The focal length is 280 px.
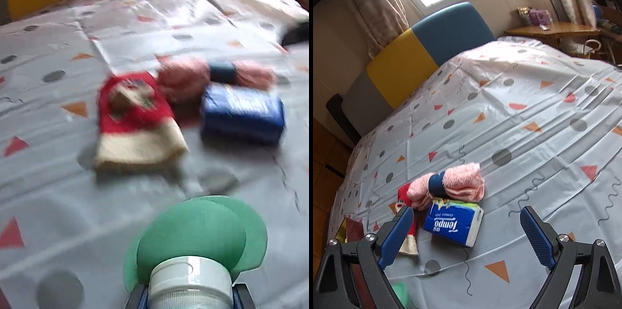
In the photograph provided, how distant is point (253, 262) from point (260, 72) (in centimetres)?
20.4

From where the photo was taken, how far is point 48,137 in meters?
0.242

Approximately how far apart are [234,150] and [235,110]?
0.034 meters

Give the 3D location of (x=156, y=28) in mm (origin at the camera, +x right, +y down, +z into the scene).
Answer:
(-2, -217, 440)

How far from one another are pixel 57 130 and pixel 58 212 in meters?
0.094

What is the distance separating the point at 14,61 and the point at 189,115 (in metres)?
0.331

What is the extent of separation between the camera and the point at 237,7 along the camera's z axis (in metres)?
0.485

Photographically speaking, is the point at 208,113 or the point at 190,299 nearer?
the point at 190,299

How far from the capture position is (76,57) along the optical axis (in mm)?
367

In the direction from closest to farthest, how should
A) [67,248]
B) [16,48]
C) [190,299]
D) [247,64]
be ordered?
1. [190,299]
2. [67,248]
3. [247,64]
4. [16,48]

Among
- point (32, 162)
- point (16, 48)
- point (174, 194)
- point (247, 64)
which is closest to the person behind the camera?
point (174, 194)

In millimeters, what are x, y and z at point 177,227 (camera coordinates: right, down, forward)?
(11, 35, 130)

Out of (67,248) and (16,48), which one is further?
(16,48)

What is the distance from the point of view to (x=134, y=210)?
0.183 metres

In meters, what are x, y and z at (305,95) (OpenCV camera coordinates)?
(0.176, -0.080, 0.295)

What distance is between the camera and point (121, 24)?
47.2 cm

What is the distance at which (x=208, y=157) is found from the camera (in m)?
0.219

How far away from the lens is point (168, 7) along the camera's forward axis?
509 mm

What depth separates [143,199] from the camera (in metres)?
0.190

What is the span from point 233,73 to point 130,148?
128mm

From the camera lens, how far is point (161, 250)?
0.122 m

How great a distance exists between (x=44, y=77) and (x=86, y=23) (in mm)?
243

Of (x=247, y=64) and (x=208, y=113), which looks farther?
(x=247, y=64)
